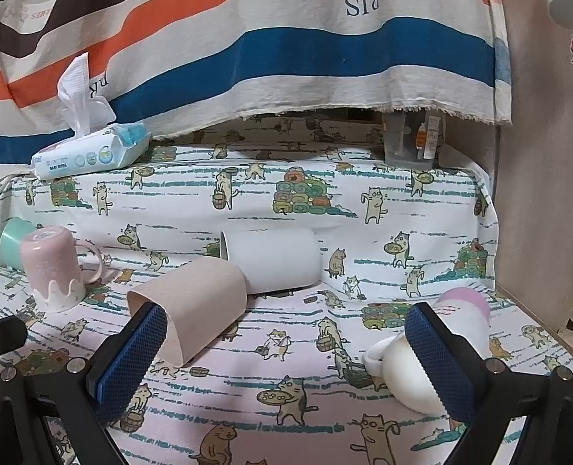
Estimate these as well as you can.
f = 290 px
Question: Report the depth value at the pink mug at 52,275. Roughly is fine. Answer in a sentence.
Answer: From where the picture was taken, the pink mug at 52,275 is about 25 cm away.

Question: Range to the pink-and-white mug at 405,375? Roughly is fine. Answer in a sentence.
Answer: The pink-and-white mug at 405,375 lies at roughly 17 cm from the camera.

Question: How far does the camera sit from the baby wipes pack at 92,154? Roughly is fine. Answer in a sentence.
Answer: The baby wipes pack at 92,154 lies at roughly 34 cm from the camera.

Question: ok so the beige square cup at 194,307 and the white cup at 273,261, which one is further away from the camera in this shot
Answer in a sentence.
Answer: Seen from the camera, of the beige square cup at 194,307 and the white cup at 273,261 the further one is the white cup.

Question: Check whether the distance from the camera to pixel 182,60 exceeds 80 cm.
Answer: No.

